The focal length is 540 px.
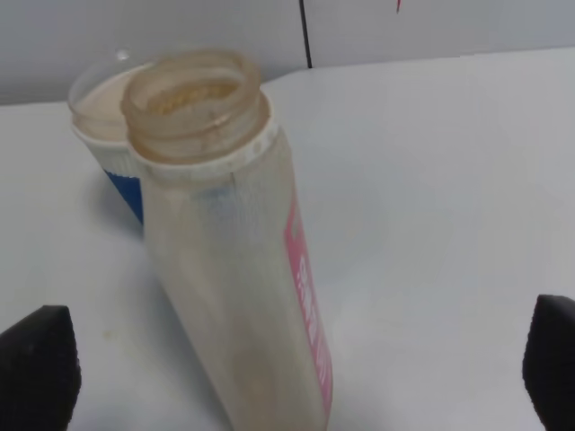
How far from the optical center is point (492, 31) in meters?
0.414

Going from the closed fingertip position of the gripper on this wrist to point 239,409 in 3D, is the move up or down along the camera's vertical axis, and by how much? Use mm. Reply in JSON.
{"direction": "down", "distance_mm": 36}

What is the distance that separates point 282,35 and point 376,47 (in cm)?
7.6

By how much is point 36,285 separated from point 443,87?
0.309 metres

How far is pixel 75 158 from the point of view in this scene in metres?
0.414

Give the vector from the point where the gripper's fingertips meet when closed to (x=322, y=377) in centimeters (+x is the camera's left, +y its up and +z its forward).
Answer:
(-0.9, -3.0, 8.7)

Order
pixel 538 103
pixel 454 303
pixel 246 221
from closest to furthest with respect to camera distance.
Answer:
pixel 246 221 < pixel 454 303 < pixel 538 103

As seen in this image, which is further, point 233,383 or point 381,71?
point 381,71

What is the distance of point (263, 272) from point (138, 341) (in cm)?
14.9

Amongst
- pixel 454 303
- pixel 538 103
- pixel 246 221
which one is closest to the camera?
pixel 246 221

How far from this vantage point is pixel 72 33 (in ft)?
1.507

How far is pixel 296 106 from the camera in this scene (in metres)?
0.421

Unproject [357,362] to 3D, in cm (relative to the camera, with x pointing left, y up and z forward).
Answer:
(-3.3, -6.5, 24.6)

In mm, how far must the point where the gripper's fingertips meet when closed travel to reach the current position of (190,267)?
43

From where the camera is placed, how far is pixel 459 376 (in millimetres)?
233

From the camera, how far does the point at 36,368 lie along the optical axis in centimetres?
10.1

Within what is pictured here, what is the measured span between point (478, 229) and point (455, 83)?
0.159 m

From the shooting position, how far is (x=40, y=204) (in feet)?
1.235

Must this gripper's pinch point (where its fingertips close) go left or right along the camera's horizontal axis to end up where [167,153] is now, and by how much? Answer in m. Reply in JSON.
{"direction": "left", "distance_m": 0.033}

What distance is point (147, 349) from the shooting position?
10.61 inches

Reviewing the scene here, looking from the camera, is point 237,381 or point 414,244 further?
point 414,244

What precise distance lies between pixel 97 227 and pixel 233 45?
194 millimetres

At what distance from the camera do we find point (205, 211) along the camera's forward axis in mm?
132

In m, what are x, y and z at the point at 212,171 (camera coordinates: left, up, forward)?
(0.017, 0.011, 0.127)

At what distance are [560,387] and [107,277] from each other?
10.10 inches

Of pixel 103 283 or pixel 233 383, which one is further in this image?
pixel 103 283

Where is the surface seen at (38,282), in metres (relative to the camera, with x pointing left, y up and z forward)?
(0.144, -0.037, 0.318)
